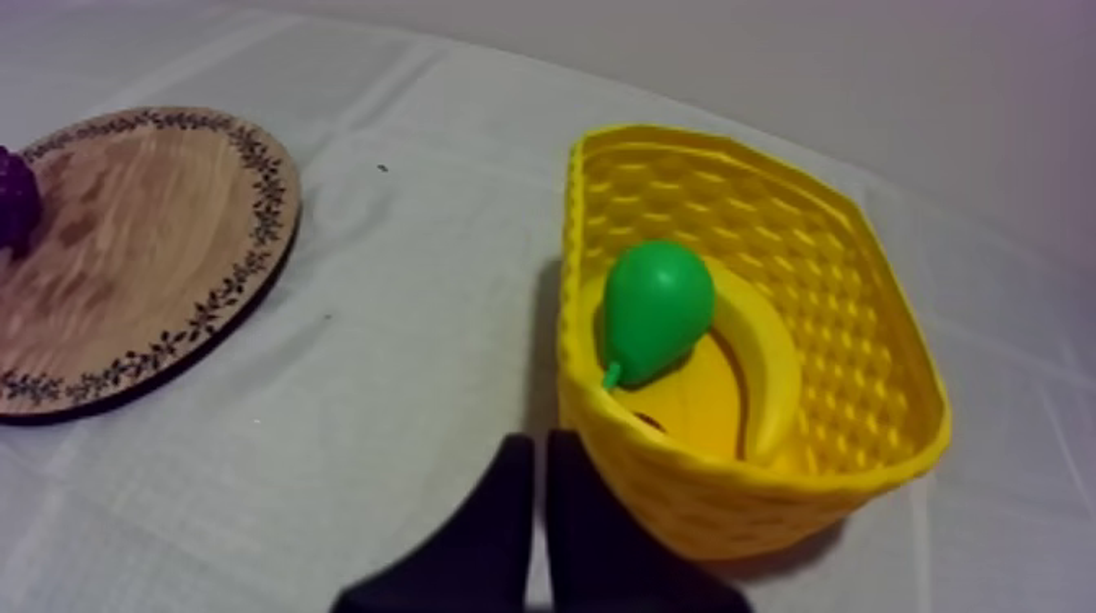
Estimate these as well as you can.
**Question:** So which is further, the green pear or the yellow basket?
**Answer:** The green pear is further away.

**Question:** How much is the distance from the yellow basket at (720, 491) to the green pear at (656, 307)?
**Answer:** Roughly 135 mm in a straight line.

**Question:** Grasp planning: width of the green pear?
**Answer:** Just about 61 mm.

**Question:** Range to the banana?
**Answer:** Roughly 339 mm.

